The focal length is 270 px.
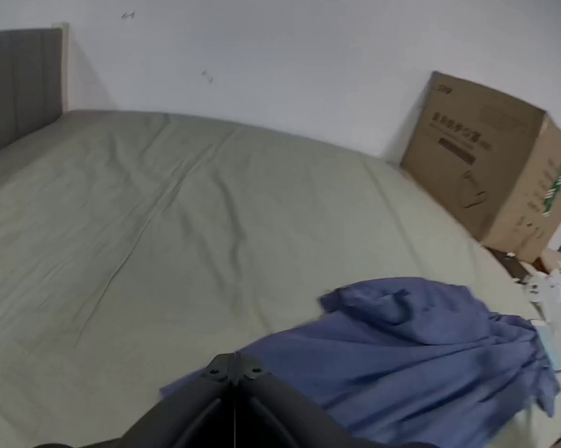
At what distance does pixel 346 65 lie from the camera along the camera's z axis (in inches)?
37.06

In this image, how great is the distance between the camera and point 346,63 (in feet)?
3.07

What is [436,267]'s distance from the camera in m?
0.50

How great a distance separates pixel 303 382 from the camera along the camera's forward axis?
0.723 feet

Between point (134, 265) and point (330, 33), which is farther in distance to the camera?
point (330, 33)

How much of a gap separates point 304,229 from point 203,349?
10.96 inches

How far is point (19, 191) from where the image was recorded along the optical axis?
326 millimetres

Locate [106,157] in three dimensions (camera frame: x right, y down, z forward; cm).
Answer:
(-37.4, -15.5, 49.7)

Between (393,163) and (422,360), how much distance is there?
107.8cm

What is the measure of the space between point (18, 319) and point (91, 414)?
0.443ft

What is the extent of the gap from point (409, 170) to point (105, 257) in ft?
4.00

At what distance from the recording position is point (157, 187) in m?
0.45

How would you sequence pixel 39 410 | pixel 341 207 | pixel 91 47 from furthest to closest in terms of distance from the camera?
pixel 91 47 > pixel 341 207 > pixel 39 410

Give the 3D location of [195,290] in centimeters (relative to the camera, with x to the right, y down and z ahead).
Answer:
(-9.4, 7.5, 28.6)

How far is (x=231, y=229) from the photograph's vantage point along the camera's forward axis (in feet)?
1.31

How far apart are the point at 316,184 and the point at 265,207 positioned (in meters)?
0.21

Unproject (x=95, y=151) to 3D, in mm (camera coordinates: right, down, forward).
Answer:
(-422, -180, 513)

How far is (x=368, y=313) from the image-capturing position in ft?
1.01

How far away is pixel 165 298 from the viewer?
263 millimetres

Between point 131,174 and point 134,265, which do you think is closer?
point 134,265

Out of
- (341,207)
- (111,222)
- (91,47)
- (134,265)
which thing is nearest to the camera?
(134,265)

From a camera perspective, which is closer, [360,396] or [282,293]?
[360,396]

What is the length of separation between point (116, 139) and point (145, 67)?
42.9 cm
